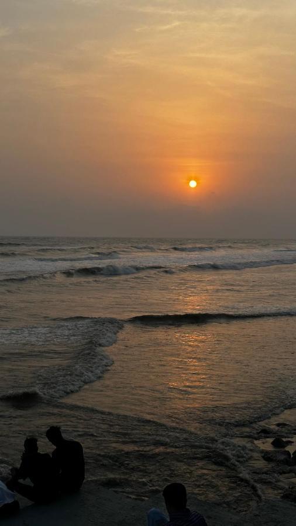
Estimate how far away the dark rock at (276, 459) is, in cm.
714.1
